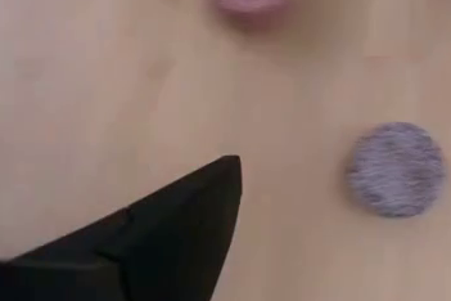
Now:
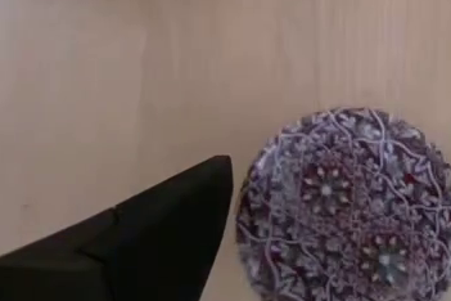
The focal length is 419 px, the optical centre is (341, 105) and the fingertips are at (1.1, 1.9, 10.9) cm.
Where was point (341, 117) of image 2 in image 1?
[396, 125]
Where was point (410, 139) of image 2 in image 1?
[425, 136]
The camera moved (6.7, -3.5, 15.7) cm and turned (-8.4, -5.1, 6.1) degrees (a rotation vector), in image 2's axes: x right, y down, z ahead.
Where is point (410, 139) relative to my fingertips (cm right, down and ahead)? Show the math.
Match in image 1: (425, 136)
Lens distortion: small
With the camera's turn undone = (425, 136) rotated by (8.4, 5.1, -6.1) degrees = (464, 63)
Parallax in y = 63 - 139 = -76 px
Pixels from centre = 63 - 105 = -42 px
Depth = (focal length * move down - pixels from centre * move ahead) / parallax = (419 * (-3.5) - (-42) * 15.7) / (-76) = (-1466.5 - (-659.4)) / (-76) = -807.1 / (-76) = 10.6 cm
Right of the camera = (x - centre x) * depth / focal length = (410 - 341) * 10.6 / 419 = 1.7 cm
Down from the camera = (y - centre y) * depth / focal length = (139 - 105) * 10.6 / 419 = 0.9 cm
From the fingertips = (right, down, depth) - fingertips = (1.7, 0.9, 10.6) - (1.1, 1.9, 10.9) = (0.6, -1.0, -0.3) cm
Between the fingers? yes
